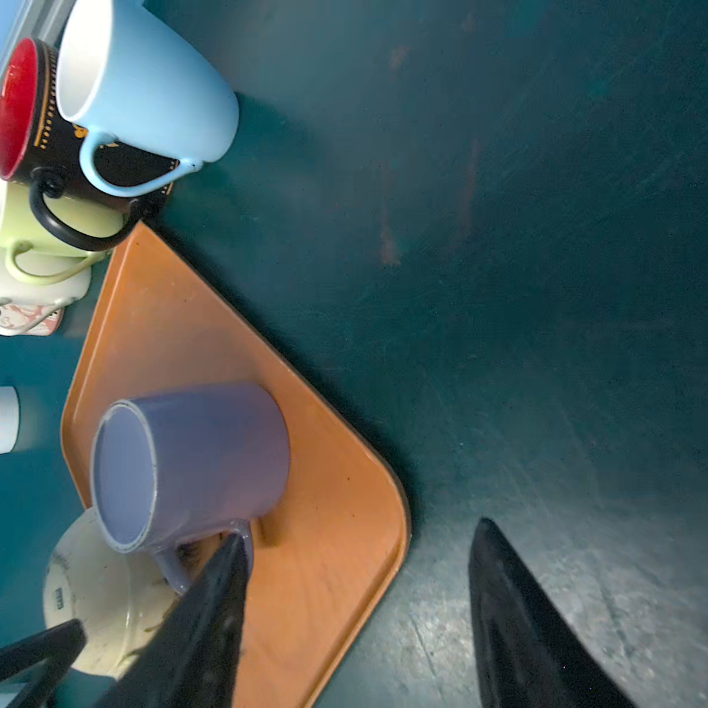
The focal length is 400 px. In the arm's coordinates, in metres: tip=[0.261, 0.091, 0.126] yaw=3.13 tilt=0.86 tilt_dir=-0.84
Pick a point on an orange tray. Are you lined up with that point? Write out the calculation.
Orange tray: at (167, 337)
Going straight down, the gripper lands at: (485, 464)
Offset right in the image ≈ -0.270 m
Offset up in the image ≈ 0.070 m
Image right, in the arm's axes = (cos(yaw), sin(yaw)) = (cos(3.13), sin(3.13)) = (-1.000, 0.012)
Image up, in the arm's axes = (-sin(yaw), cos(yaw)) = (-0.012, -1.000)
Move = offset right × image right + offset up × image up = -0.270 × (-1.000, 0.012) + 0.070 × (-0.012, -1.000) = (0.269, -0.073) m
Target = tip + move = (0.261, 0.091) + (0.269, -0.073) = (0.530, 0.018) m
Length of the move = √(0.269² + (-0.073)²) = 0.279 m
Lined up (within 0.02 m)? 0.279 ≥ 0.02, so no
